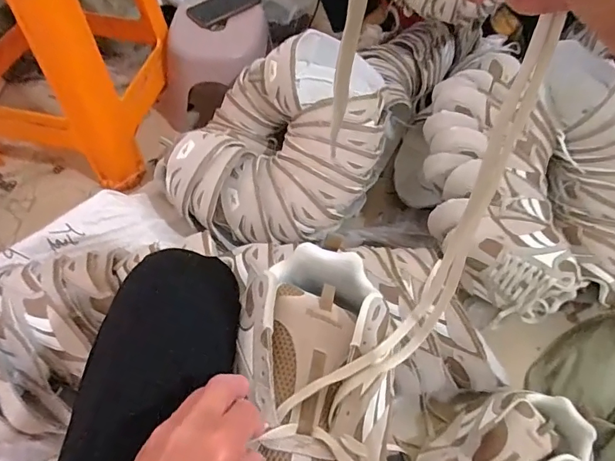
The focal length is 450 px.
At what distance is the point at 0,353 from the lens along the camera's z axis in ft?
1.688

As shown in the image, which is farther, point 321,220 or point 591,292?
point 591,292

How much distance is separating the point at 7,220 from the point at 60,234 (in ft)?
0.900

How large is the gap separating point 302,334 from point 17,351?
0.388 meters

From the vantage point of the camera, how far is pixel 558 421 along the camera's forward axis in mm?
626

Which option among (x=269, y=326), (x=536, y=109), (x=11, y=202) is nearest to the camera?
(x=269, y=326)

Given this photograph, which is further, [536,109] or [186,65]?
[186,65]

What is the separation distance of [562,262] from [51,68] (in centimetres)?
88.6

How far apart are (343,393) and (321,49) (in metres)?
0.677

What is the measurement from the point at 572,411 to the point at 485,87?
53.9cm

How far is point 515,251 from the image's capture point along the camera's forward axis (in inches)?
27.55

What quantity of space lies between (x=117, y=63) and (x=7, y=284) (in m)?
0.769

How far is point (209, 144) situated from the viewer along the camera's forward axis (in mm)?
715

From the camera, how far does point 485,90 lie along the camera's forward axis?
2.673 feet

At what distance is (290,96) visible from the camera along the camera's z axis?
2.554 feet

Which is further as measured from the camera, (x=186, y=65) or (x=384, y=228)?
(x=186, y=65)

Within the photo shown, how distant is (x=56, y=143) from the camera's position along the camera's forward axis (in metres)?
1.030

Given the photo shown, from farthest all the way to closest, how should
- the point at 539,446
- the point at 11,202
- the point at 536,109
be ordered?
the point at 11,202 → the point at 536,109 → the point at 539,446

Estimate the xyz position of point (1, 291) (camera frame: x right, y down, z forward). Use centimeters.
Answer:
(-37.4, 7.5, 53.7)

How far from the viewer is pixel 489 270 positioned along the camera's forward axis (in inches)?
28.14

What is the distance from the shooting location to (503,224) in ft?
2.315

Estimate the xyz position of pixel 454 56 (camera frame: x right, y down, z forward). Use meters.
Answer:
(0.347, -0.413, 1.078)

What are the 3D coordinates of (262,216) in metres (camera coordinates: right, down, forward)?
(-0.072, -0.023, 0.714)
